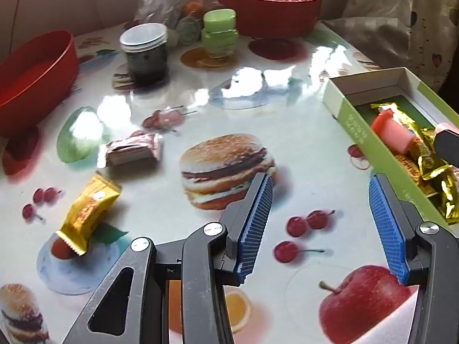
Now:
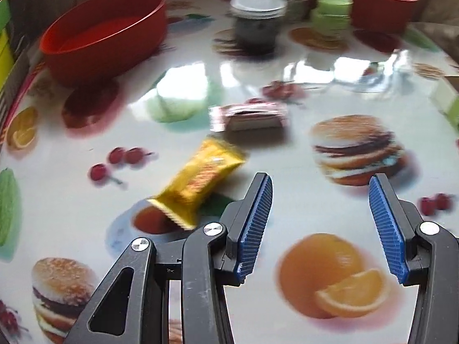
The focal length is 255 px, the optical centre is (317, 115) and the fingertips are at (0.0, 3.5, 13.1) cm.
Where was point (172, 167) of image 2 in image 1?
[69, 203]
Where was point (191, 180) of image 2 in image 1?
[80, 213]
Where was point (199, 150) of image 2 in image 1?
[86, 187]
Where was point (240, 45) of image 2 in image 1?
[133, 78]
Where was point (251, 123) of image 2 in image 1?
[127, 157]
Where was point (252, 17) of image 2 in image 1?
[135, 50]
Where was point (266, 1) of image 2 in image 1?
[149, 31]
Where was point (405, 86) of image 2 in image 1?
[292, 94]
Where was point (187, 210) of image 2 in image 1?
[80, 239]
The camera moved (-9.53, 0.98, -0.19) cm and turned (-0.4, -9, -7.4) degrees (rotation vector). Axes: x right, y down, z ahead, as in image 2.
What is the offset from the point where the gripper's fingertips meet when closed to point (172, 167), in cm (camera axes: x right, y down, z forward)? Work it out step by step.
In image 1: (69, 203)
Lens distortion: too large to triangulate
Depth ≈ 18.4 cm
Right of the camera ≈ -12.1 cm
Down from the camera ≈ 4.4 cm
From the fingertips = (right, down, depth) - fingertips = (-12.1, 4.4, 18.4) - (0.0, 3.5, 13.1) = (-12.1, 0.9, 5.3) cm
Between the fingers? no
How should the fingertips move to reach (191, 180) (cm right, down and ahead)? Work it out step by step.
In image 1: (80, 213)
Lens distortion: too large to triangulate
Depth ≈ 16.1 cm
Right of the camera ≈ -9.0 cm
Down from the camera ≈ 4.7 cm
From the fingertips = (right, down, depth) - fingertips = (-9.0, 4.7, 16.1) - (0.0, 3.5, 13.1) = (-9.0, 1.2, 3.0) cm
Between the fingers? no
